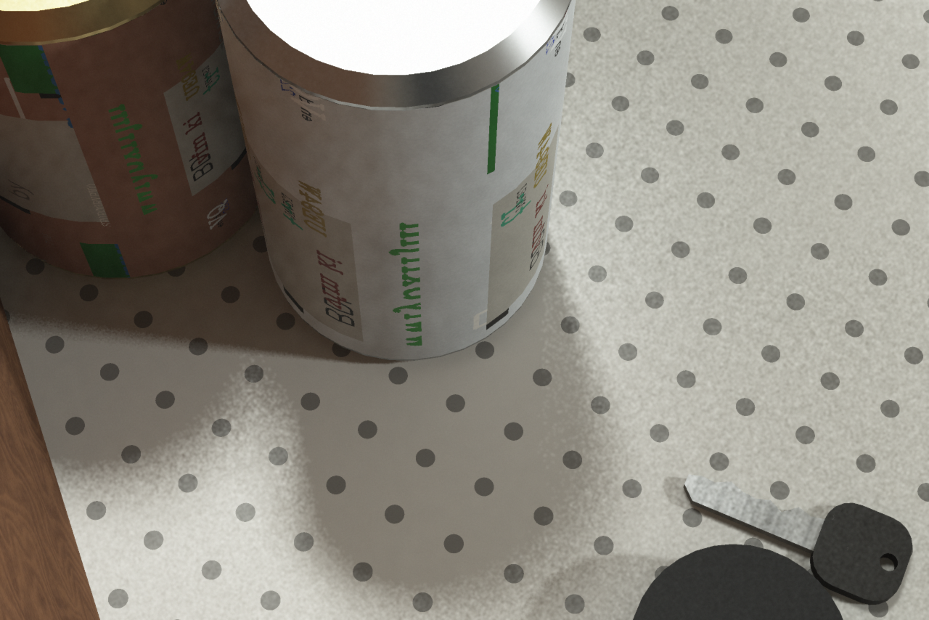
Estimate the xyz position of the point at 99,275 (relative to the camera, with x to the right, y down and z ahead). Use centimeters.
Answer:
(-8.5, -0.8, 41.4)

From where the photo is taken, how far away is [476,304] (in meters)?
0.39

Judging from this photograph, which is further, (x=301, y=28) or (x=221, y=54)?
(x=221, y=54)

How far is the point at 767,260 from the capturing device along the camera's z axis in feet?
1.39

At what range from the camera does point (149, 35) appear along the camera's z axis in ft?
1.09

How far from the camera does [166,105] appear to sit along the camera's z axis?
35.6cm

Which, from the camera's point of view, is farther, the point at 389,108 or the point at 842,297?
the point at 842,297

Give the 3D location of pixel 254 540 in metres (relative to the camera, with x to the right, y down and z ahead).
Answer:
(-0.047, 0.051, 0.395)

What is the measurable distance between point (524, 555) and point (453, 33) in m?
0.14

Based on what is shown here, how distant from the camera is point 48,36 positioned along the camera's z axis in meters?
0.32

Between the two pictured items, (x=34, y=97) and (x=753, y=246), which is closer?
(x=34, y=97)

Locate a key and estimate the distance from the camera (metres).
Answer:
[827, 541], 0.393 metres

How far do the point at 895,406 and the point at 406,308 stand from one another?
0.12 meters

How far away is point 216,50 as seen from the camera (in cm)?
35.6

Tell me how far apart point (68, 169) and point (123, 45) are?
0.148ft

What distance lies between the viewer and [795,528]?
394mm

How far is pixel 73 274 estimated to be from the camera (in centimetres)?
42.1
